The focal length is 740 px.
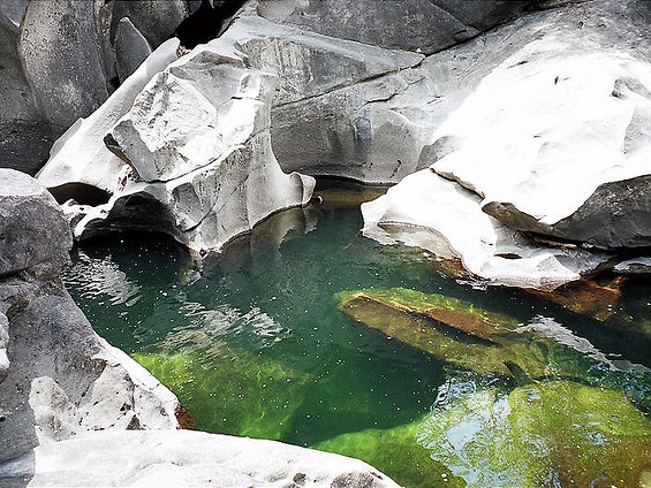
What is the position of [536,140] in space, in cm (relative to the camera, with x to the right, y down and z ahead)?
(205, -100, 721)

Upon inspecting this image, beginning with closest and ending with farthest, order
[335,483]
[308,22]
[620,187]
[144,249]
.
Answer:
[335,483] → [620,187] → [144,249] → [308,22]

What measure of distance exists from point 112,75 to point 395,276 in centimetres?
544

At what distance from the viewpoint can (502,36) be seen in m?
9.70

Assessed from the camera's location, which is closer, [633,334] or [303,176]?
[633,334]

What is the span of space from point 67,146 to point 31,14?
6.15 feet

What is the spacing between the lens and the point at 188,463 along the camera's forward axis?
9.37 feet

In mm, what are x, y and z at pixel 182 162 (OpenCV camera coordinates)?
(-1525, -867, 7901)

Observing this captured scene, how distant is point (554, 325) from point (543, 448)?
181 cm

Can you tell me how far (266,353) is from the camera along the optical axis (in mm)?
5855

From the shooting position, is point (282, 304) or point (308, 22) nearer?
point (282, 304)

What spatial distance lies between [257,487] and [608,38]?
24.8ft

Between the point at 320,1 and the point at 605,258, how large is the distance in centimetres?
509

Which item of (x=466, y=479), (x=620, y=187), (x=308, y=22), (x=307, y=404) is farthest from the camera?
(x=308, y=22)

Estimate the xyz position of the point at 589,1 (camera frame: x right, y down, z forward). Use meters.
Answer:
(3.29, -3.02, 9.22)

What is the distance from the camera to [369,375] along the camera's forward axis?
5.45 metres

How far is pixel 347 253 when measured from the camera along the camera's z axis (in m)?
7.75

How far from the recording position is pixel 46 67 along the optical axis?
9.53 meters

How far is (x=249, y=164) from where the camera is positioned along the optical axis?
8249 mm

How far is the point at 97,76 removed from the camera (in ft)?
32.4

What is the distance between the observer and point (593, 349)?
579 cm

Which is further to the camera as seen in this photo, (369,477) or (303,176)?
(303,176)

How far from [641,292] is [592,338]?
36.5 inches
